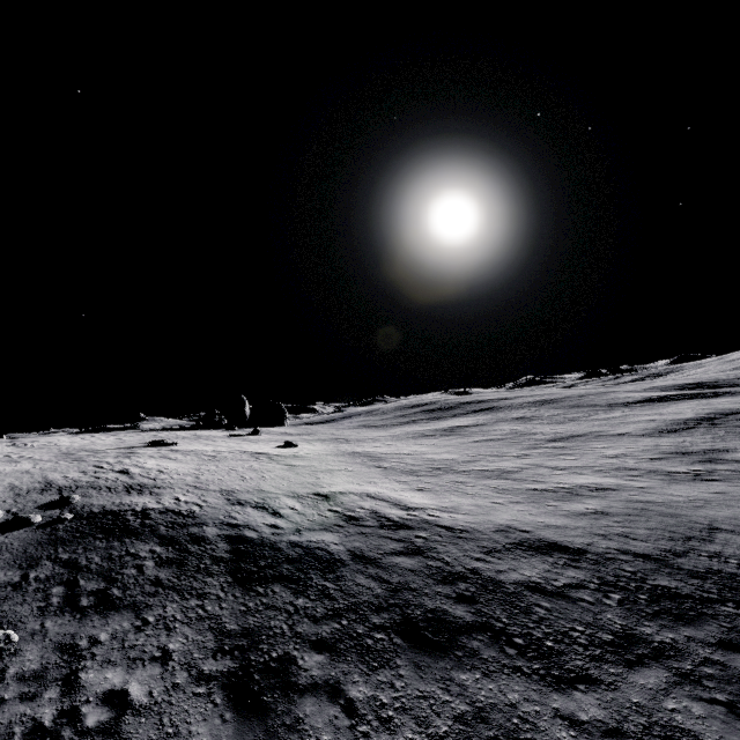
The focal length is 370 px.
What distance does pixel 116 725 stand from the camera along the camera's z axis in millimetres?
6973

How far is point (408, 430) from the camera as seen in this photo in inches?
2443

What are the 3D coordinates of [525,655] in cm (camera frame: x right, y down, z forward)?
(356, 653, 848)

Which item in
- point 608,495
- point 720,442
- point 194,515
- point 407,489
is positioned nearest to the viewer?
point 194,515

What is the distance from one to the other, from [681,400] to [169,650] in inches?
2543

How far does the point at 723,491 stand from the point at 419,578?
15604 millimetres

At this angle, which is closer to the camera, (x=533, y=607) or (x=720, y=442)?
(x=533, y=607)

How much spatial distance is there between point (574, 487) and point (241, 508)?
1704cm

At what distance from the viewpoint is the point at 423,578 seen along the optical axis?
1162 centimetres

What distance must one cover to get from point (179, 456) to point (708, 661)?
30.2m

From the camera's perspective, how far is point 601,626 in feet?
30.1

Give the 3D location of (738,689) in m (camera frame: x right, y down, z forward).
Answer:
(7.12, 6.18, 7.16)

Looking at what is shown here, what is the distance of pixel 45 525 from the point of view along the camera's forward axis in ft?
47.2

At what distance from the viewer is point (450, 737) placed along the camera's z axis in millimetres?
6723

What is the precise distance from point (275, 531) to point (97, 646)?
6.72 m

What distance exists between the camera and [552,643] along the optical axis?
8.76m

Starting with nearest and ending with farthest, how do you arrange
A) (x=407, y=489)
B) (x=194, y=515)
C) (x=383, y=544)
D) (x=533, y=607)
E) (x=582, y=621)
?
(x=582, y=621) → (x=533, y=607) → (x=383, y=544) → (x=194, y=515) → (x=407, y=489)

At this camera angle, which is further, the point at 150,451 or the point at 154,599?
the point at 150,451

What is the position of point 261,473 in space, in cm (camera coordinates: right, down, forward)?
(-685, 656, 2345)

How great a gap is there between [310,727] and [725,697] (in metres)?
7.88

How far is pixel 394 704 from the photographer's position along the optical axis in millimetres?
7430

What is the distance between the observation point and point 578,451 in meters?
28.7

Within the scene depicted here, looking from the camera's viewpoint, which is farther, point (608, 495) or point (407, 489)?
point (407, 489)
